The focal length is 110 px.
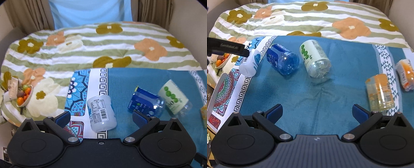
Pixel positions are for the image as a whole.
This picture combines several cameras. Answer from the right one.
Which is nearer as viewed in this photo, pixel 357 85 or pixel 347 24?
pixel 357 85

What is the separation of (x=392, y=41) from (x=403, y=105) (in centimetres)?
54.7

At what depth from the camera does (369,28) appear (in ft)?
2.158

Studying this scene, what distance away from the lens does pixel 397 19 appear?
723 mm

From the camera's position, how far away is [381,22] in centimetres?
69.4

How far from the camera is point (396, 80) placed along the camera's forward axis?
26.0 centimetres

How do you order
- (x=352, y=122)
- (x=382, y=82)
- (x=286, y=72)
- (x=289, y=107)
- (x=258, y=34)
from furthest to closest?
(x=258, y=34) → (x=286, y=72) → (x=289, y=107) → (x=352, y=122) → (x=382, y=82)

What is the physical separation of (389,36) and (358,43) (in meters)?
0.490

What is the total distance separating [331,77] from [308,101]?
8.9cm

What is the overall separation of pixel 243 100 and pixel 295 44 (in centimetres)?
26.4

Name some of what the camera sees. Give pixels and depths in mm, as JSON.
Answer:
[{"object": "green-dotted white cup", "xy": [315, 61], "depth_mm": 244}, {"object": "blue cup", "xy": [283, 61], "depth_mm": 266}, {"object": "teal cloth", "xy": [318, 94], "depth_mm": 272}]

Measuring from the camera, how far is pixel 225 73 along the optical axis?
1.051 ft

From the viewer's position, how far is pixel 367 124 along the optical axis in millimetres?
67

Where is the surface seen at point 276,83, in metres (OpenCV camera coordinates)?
(-0.098, -0.001, 0.302)

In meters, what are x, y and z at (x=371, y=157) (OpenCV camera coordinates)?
(0.028, 0.035, 0.036)

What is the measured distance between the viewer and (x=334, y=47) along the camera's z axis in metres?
0.344

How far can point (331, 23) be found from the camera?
28.24 inches

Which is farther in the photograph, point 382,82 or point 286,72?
point 286,72
